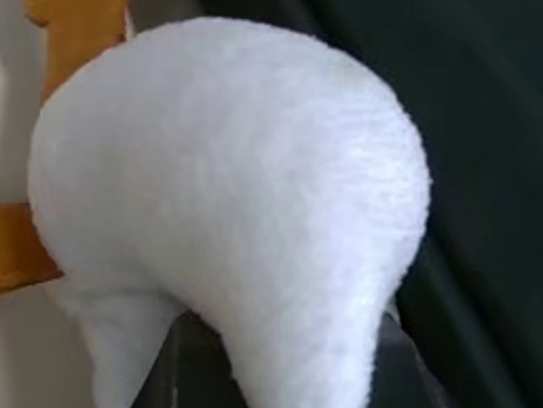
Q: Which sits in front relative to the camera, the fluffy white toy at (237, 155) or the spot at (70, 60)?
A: the fluffy white toy at (237, 155)
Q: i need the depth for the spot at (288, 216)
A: approx. 7.0 cm
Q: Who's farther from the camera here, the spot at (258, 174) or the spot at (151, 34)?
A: the spot at (151, 34)
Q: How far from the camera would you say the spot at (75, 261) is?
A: approx. 9.7 cm
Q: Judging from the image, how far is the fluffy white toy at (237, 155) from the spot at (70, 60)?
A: approx. 5.2 cm
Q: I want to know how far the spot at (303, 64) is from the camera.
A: approx. 8.3 cm
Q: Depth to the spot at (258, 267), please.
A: approx. 6.9 cm
